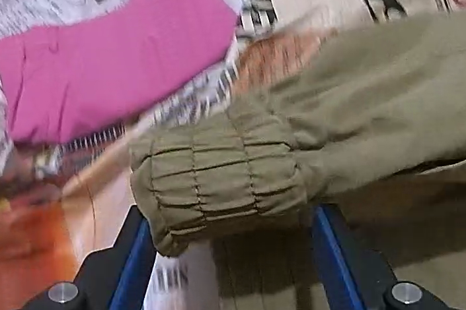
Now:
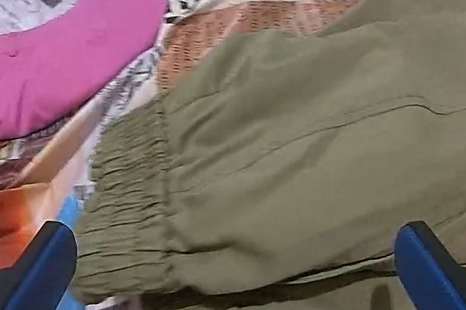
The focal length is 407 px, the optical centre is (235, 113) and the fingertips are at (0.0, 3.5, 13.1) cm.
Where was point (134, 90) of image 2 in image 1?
[199, 110]
